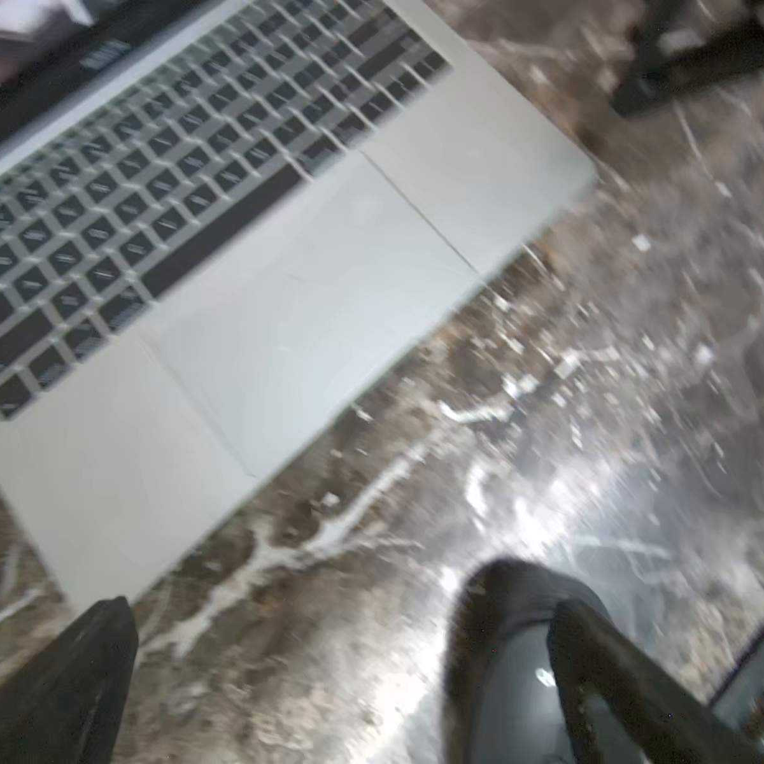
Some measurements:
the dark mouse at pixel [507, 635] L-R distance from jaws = 62 millimetres right.
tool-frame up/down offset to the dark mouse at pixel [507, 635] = 60 millimetres down.
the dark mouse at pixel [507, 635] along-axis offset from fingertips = 37 millimetres.
